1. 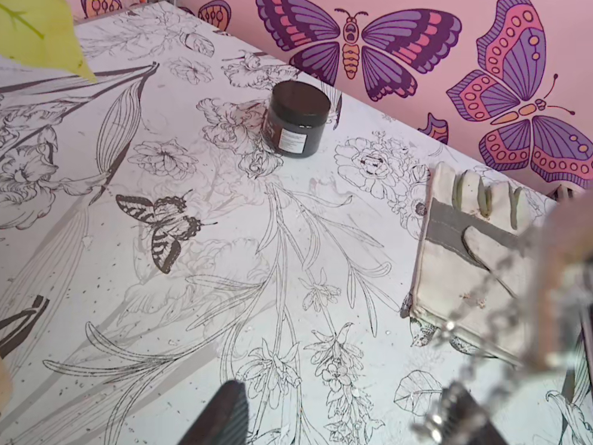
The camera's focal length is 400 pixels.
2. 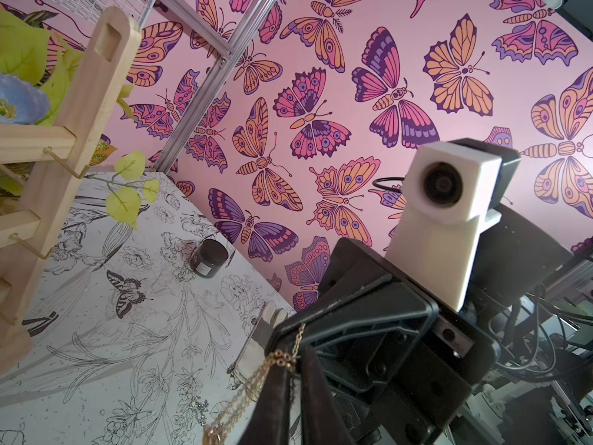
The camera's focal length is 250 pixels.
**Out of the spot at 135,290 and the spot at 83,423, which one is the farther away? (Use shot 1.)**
The spot at 135,290.

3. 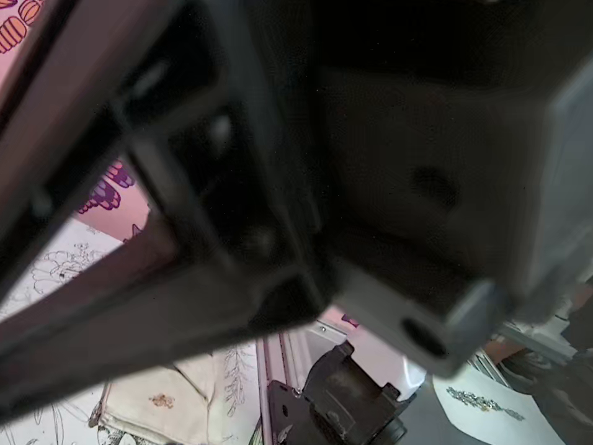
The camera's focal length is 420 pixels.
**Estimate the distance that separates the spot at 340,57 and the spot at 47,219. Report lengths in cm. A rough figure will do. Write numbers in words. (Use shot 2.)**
Sixty-eight centimetres.

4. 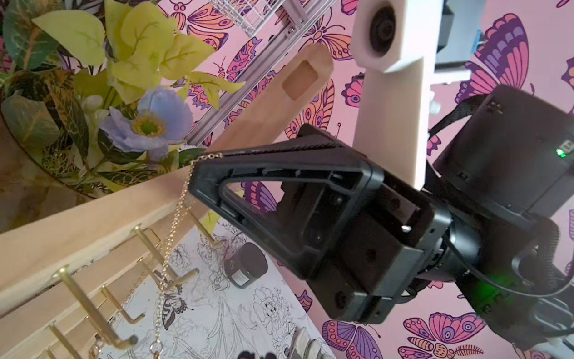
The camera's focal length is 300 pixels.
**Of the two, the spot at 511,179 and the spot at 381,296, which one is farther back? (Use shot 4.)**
The spot at 511,179.

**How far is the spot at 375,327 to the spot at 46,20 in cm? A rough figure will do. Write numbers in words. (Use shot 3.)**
Seven centimetres.

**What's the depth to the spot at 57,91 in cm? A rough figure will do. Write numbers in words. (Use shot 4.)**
Twenty-two centimetres.

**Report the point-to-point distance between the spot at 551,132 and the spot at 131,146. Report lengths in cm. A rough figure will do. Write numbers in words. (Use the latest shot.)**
Twenty-five centimetres.

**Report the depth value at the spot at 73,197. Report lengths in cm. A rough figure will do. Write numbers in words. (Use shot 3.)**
Five centimetres.

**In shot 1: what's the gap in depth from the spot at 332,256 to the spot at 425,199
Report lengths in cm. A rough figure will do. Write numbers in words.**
Nine centimetres.

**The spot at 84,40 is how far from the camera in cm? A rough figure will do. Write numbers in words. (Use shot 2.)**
Forty-four centimetres.

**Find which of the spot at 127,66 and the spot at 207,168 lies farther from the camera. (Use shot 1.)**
The spot at 127,66.

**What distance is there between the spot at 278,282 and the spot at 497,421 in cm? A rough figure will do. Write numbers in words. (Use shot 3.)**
Eighty-four centimetres.

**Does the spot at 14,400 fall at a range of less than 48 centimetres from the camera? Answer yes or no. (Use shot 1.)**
Yes.

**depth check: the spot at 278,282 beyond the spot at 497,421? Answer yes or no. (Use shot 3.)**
No.

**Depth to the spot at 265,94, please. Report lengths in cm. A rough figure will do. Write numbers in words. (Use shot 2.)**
Seventy-two centimetres.

